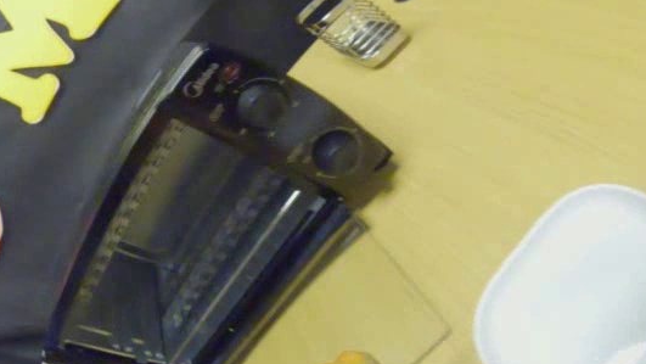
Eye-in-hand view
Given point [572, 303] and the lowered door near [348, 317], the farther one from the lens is the lowered door near [348, 317].
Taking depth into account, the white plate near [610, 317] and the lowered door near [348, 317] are 21.0 centimeters apart.
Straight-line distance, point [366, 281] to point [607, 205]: 20.3 centimeters.
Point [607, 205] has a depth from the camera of 19.5 centimeters.
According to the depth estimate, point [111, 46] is 64.7 centimeters from the camera.
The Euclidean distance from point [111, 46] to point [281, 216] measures 59.0 centimeters.
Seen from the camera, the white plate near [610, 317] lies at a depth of 16.0 centimeters.
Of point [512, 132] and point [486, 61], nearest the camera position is point [512, 132].
